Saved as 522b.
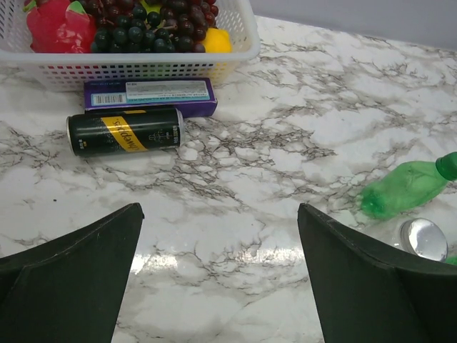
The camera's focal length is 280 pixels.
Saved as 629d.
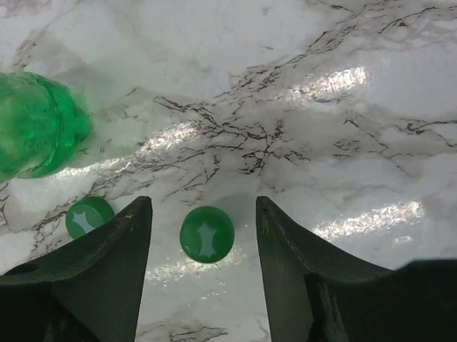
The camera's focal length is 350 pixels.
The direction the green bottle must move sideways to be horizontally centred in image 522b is left.
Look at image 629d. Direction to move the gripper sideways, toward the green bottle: left.
